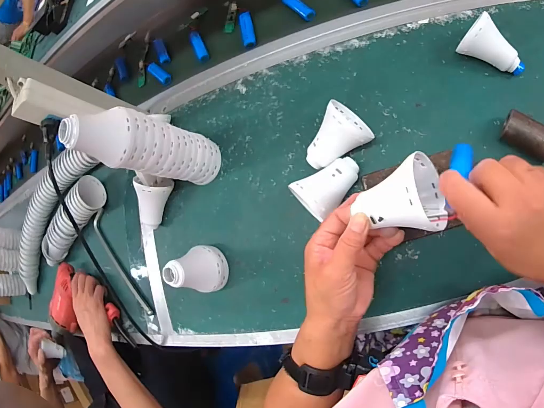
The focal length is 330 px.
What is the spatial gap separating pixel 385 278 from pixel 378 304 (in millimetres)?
33

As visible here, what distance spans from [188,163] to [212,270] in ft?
0.463

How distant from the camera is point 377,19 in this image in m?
0.389

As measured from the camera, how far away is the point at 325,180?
0.356m

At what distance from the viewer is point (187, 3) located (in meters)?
0.549

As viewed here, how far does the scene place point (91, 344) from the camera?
496 millimetres

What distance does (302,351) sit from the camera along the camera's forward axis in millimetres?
294

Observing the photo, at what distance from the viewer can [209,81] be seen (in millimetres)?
494

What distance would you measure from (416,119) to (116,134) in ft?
1.130

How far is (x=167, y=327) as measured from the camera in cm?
50.2

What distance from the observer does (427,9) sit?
0.360 m

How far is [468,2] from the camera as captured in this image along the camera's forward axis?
13.14 inches

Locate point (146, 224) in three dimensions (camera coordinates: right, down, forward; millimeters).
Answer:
(-207, 37, 510)

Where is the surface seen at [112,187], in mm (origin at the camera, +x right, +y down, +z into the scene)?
(-312, -24, 581)

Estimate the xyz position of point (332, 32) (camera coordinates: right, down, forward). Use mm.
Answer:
(78, -245, 418)

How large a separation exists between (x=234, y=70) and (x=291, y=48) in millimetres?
97
